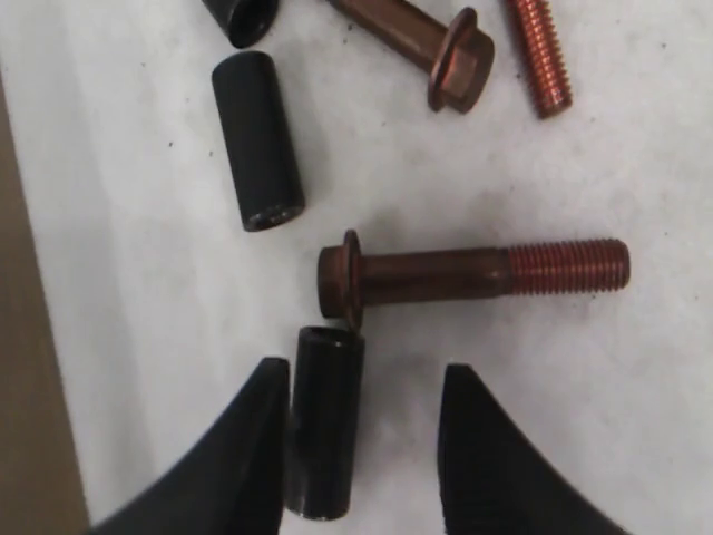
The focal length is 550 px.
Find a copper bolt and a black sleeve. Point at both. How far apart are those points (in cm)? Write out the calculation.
Copper bolt: at (468, 273), depth ≈ 12.6 cm
Black sleeve: at (324, 421), depth ≈ 12.6 cm
Difference in the image plane ≈ 4.7 cm
Depth difference = 12.6 - 12.6 = 0.0 cm
Straight-line distance = sqrt(difference in the image plane^2 + depth difference^2) = sqrt(4.7^2 + 0.0^2) = 4.7 cm
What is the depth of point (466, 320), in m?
0.13
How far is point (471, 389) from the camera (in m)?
0.11
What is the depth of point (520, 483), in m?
0.08
